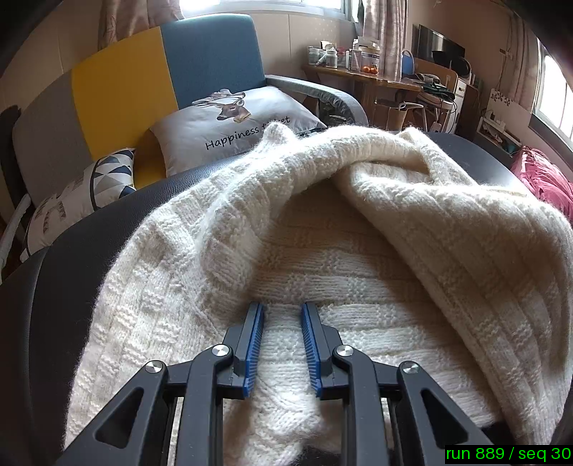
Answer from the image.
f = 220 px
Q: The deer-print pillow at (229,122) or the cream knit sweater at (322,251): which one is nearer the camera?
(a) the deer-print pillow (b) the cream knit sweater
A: b
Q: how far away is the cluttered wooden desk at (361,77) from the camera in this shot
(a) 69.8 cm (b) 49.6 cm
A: a
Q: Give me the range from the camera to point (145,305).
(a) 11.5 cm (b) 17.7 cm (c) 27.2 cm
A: a
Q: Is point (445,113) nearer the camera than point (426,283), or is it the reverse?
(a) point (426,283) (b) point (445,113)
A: a
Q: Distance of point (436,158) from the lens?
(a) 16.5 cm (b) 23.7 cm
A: a
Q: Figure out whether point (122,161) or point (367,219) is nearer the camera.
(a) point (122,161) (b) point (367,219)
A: b
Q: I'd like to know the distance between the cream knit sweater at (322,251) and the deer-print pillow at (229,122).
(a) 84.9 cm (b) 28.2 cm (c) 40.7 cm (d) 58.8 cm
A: d
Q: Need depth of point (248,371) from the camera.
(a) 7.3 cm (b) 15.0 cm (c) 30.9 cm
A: a
